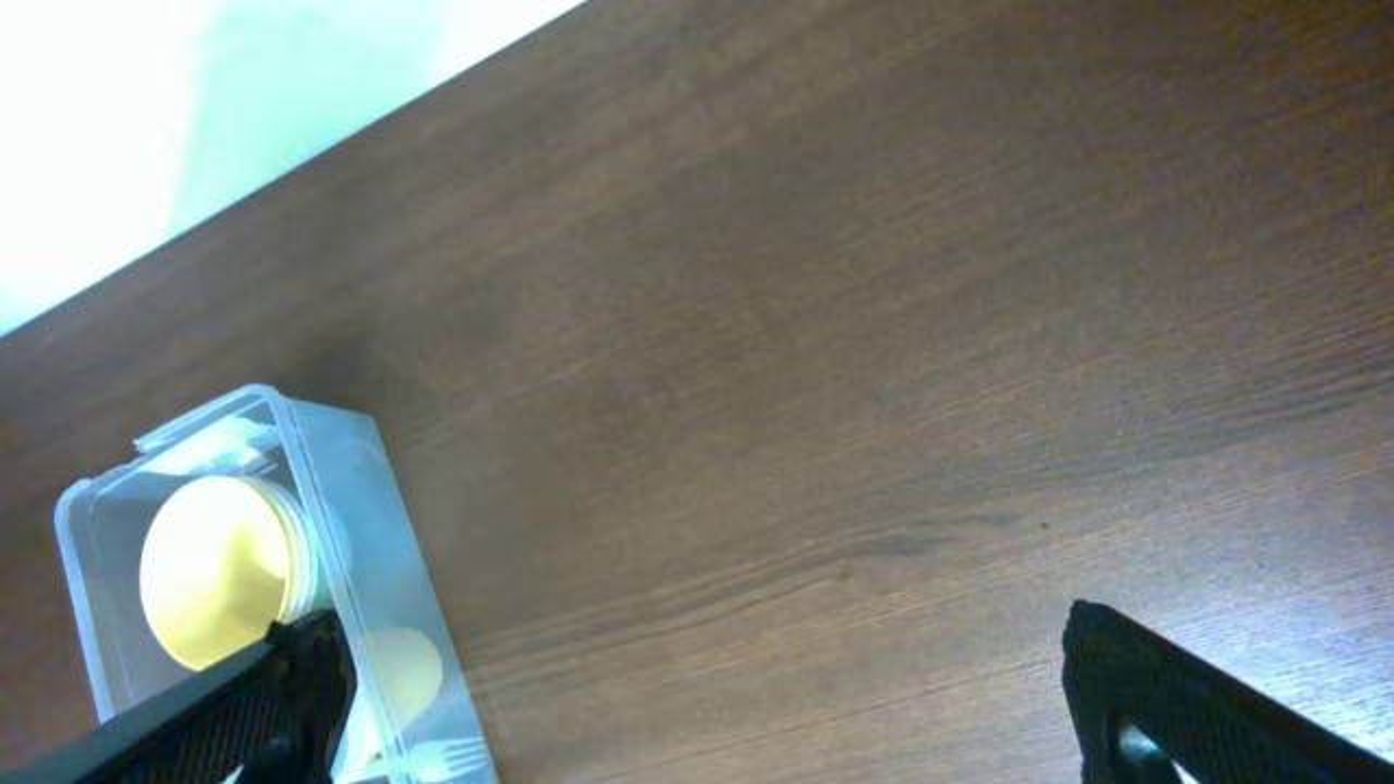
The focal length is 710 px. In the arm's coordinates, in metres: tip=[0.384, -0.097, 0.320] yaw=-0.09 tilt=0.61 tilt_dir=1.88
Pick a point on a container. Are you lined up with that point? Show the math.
Container: pixel (347, 543)
Spot straight below the gripper: (838, 519)
Error right in the picture ~ -0.278 m
Error up in the picture ~ -0.018 m
Picture right, in the arm's axes = (cos(yaw), sin(yaw)) = (cos(-0.09), sin(-0.09)) = (0.996, -0.090)
Picture up, in the arm's axes = (-sin(yaw), cos(yaw)) = (0.090, 0.996)
Move = error right * picture right + error up * picture up = -0.278 * (0.996, -0.090) + (-0.018) * (0.090, 0.996) = (-0.279, 0.007) m
New position = tip + move = (0.384, -0.097) + (-0.279, 0.007) = (0.105, -0.090) m
Length of the move = sqrt((-0.279)**2 + 0.007**2) = 0.279 m
Lined up (within 0.02 m)? 0.279 >= 0.02, so no
